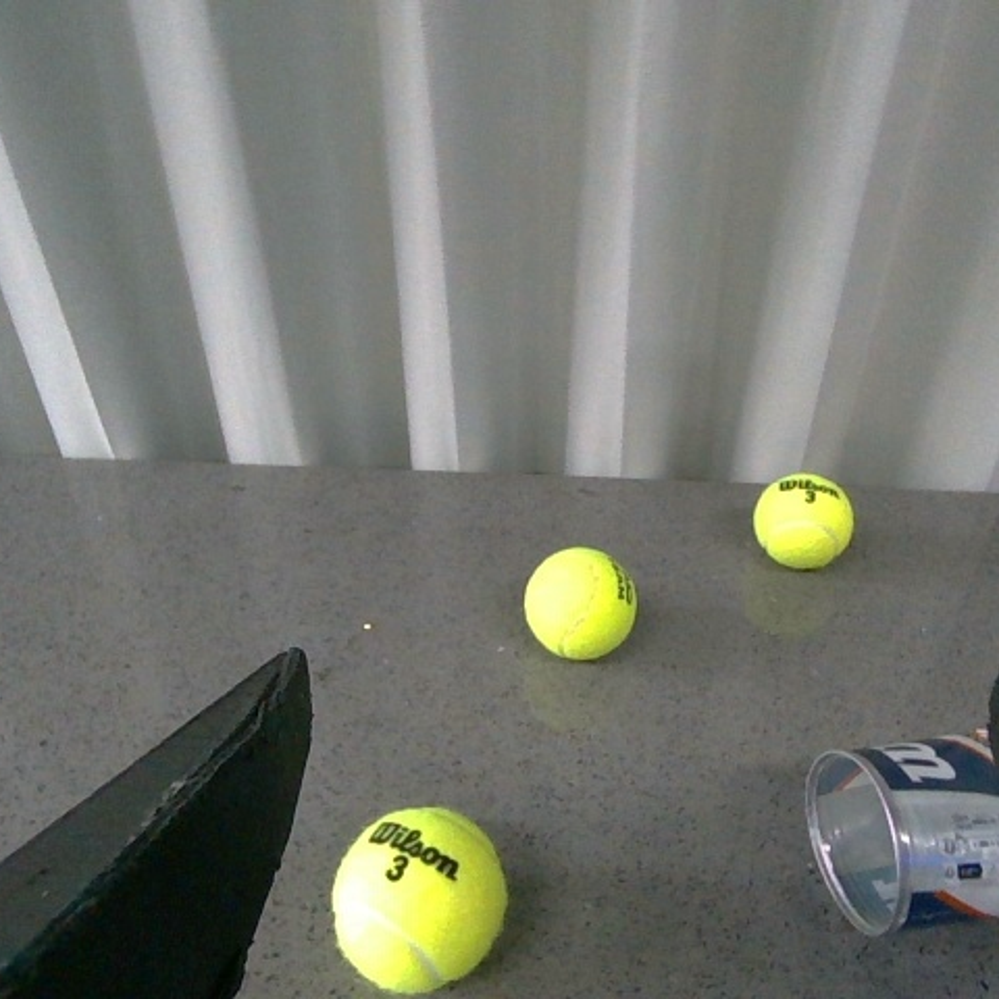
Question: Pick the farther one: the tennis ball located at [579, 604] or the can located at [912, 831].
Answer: The tennis ball

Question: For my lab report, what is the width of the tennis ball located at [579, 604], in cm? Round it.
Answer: 6 centimetres

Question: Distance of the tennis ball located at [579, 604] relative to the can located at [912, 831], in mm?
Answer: 214 millimetres

